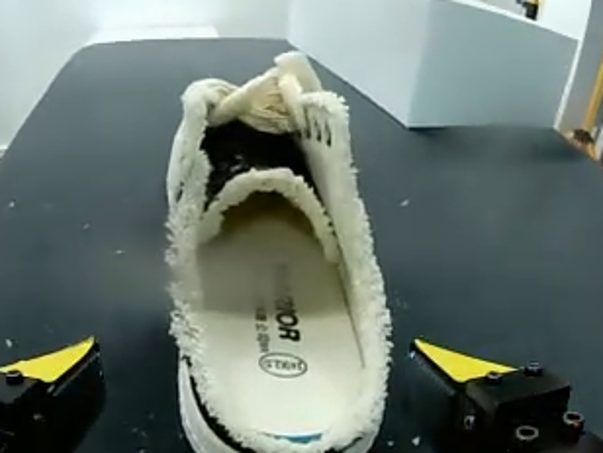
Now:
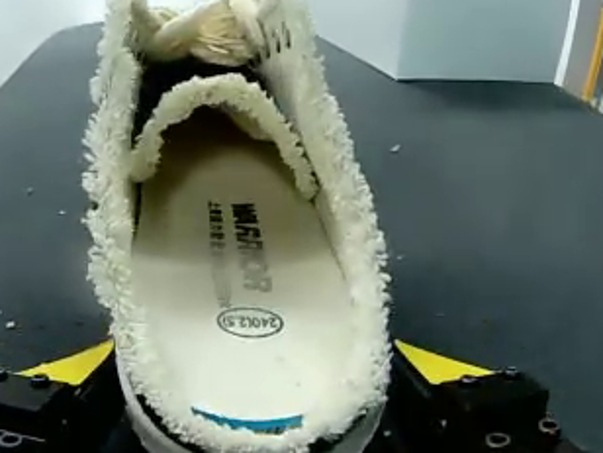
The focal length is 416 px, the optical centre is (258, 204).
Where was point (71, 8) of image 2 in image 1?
[93, 20]
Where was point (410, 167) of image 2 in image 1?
[416, 216]
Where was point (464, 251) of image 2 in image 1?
[456, 294]
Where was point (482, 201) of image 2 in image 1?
[475, 249]
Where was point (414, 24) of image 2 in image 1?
[427, 76]
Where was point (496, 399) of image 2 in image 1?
on the gripper
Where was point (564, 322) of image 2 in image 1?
[535, 355]
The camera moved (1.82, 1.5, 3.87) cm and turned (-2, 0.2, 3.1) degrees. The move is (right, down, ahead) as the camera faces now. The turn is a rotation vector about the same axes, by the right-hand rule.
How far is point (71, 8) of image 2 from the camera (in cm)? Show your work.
Match in image 1: (93, 20)
Lens distortion: too large to triangulate
Estimated depth: about 132.6 cm
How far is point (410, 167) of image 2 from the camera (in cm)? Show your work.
Match in image 1: (416, 216)
Lens distortion: too large to triangulate
Estimated depth: about 23.3 cm
